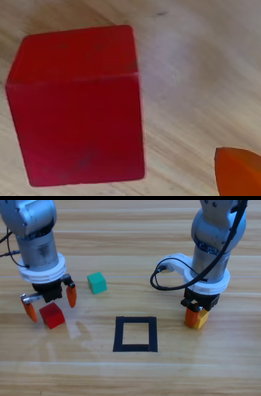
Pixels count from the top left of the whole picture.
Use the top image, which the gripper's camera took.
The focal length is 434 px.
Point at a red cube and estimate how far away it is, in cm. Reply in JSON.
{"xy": [78, 106], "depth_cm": 12.7}
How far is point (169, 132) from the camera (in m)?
0.18
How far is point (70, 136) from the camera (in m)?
0.13
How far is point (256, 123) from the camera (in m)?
0.17
